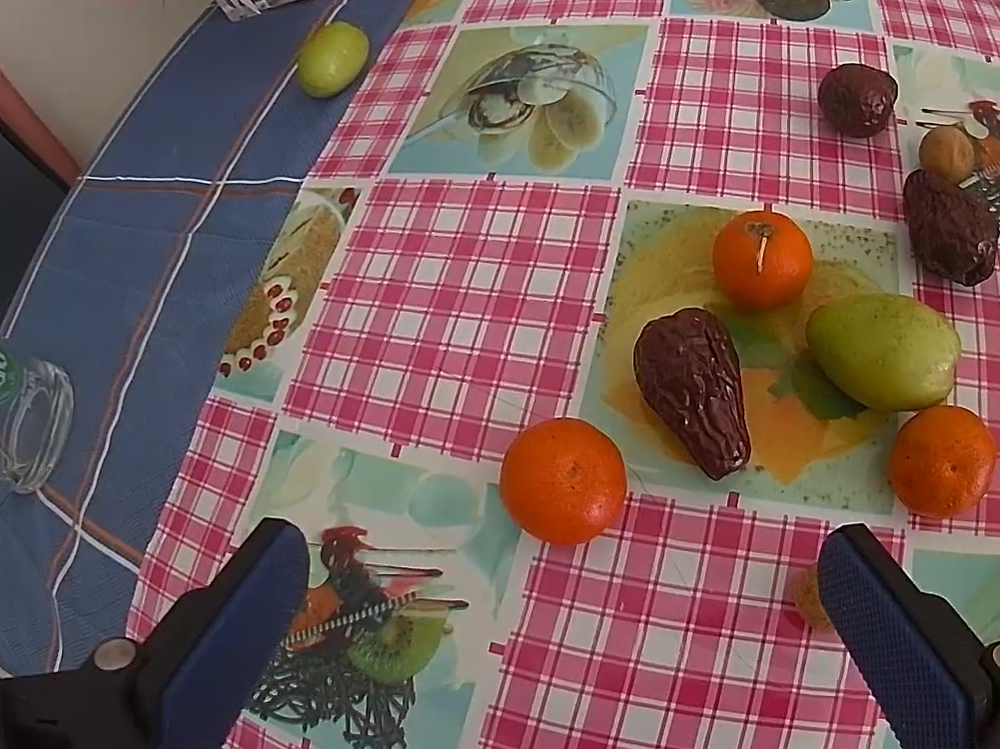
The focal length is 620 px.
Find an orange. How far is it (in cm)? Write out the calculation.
Position in the image: (563, 480)
Edges: (517, 435), (609, 527)
Span in the image = √((609 - 517)² + (527 - 435)²) = 130 px
Real span ≈ 3.9 cm
Distance from the camera = focal length × real span / span in the image = 620 × 3.9 / 130 = 18.6 cm
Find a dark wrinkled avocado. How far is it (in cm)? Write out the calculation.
Position in the image: (693, 390)
Edges: (667, 316), (727, 476)
Span in the image = √((727 - 667)² + (476 - 316)²) = 171 px
Real span ≈ 5.3 cm
Distance from the camera = focal length × real span / span in the image = 620 × 5.3 / 171 = 19.2 cm
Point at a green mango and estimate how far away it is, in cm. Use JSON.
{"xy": [883, 351], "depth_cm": 16.8}
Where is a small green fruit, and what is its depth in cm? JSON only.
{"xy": [334, 61], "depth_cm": 31.1}
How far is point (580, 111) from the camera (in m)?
0.280
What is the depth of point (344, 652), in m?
0.187
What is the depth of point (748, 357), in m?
0.211
